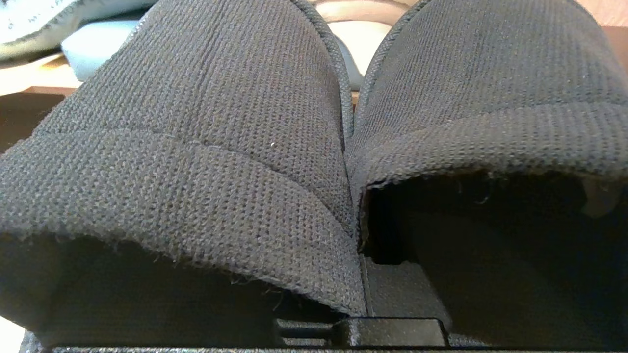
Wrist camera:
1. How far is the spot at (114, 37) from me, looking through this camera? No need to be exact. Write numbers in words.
Twenty-five inches.
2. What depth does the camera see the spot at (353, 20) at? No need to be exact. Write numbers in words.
Twenty-seven inches.
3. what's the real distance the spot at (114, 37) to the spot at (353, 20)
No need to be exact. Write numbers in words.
Twenty inches.
